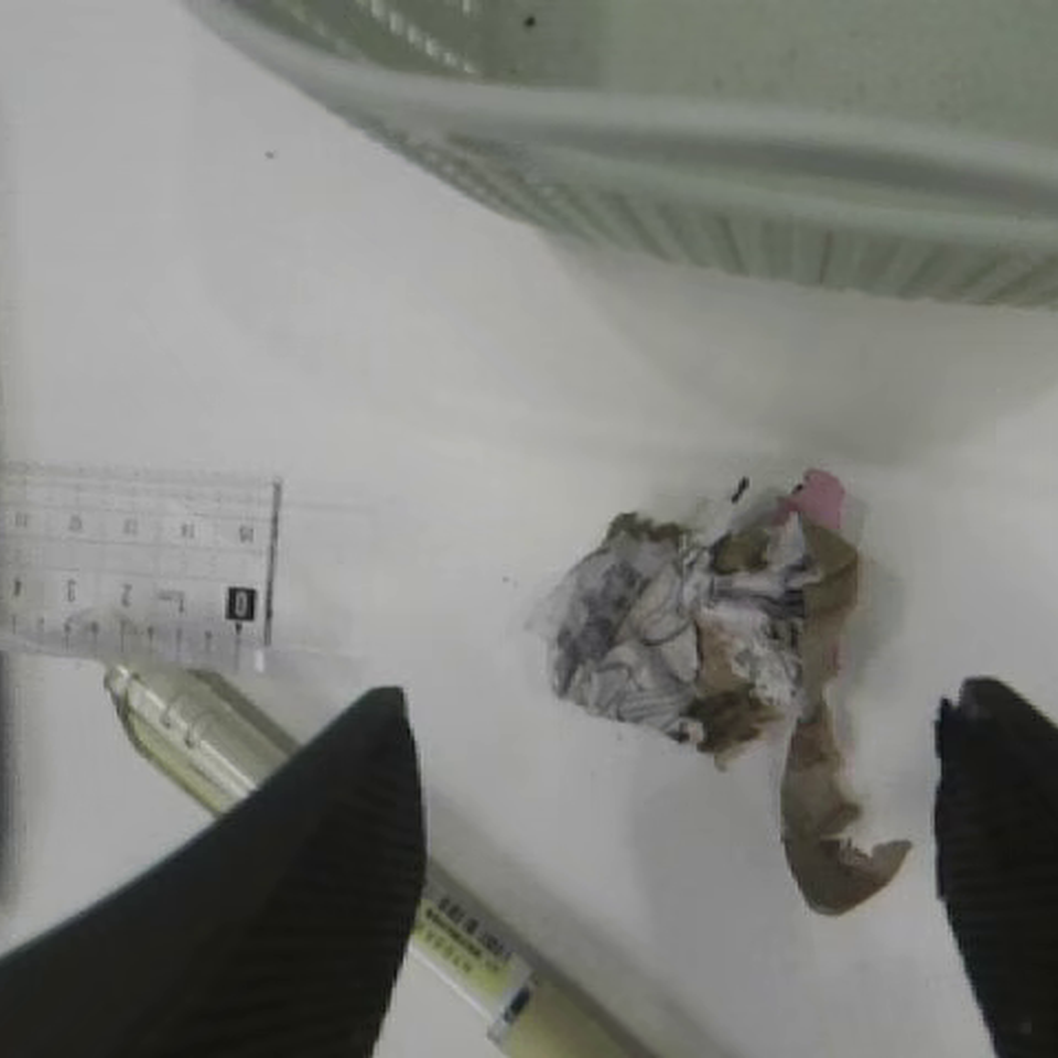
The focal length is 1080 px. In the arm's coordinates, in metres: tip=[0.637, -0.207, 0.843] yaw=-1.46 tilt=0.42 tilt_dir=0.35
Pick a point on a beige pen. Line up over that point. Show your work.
Beige pen: at (190, 726)
Spot straight below the gripper: (699, 649)
Error right in the image: about -0.081 m
Error up in the image: about -0.013 m
Image right, in the arm's axes = (cos(yaw), sin(yaw)) = (cos(-1.46), sin(-1.46)) = (0.111, -0.994)
Image up, in the arm's axes = (-sin(yaw), cos(yaw)) = (0.994, 0.111)
Move = error right * image right + error up * image up = -0.081 * (0.111, -0.994) + (-0.013) * (0.994, 0.111) = (-0.022, 0.079) m
Target = tip + move = (0.637, -0.207) + (-0.022, 0.079) = (0.615, -0.128) m
Length of the move = sqrt((-0.022)^2 + 0.079^2) = 0.082 m
Lined up already (within 0.02 m)? 0.082 >= 0.02, so no
